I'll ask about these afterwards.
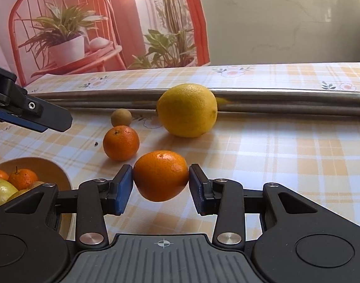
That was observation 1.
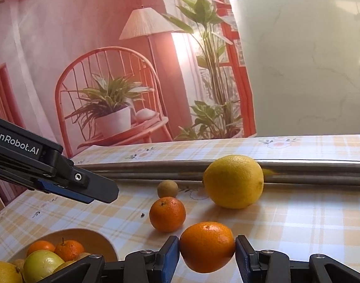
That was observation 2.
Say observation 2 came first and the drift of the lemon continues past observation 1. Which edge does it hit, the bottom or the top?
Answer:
the top
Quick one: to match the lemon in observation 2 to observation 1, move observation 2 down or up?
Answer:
up
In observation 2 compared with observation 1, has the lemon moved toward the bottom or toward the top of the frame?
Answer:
toward the bottom
